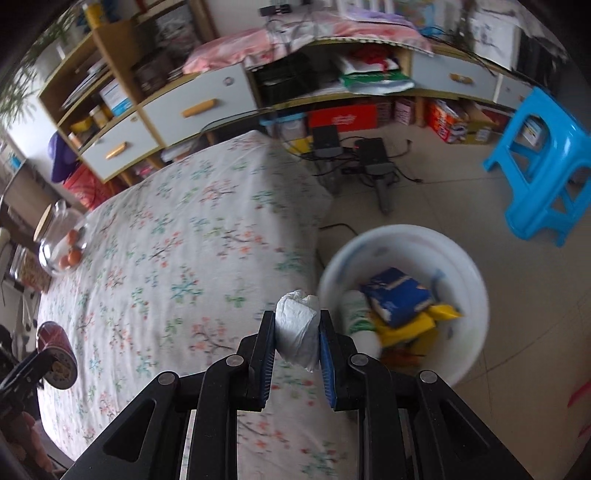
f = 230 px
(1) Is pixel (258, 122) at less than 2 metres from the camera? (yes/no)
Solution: yes
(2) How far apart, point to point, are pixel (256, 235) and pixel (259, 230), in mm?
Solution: 7 millimetres
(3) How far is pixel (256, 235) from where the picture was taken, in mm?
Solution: 252 millimetres
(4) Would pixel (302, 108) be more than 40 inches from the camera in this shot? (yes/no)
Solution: no
